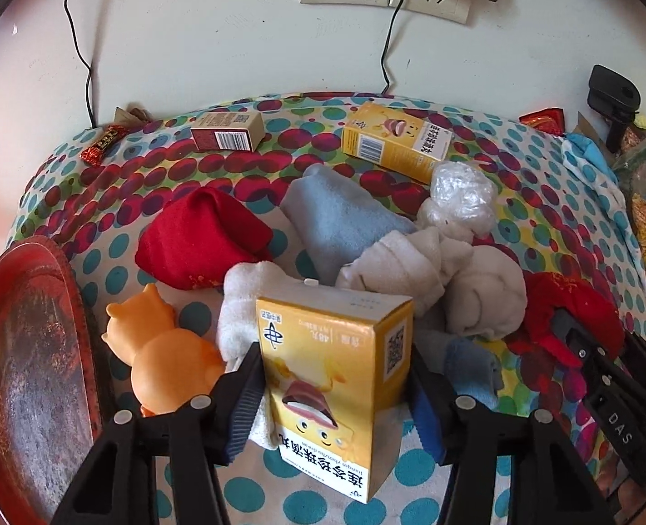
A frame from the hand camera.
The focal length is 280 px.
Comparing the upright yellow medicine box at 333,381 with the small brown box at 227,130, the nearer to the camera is the upright yellow medicine box.
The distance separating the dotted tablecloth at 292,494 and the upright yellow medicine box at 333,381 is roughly 99 millimeters.
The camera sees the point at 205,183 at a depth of 217 millimeters.
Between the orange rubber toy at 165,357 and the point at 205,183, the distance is 155 millimeters.
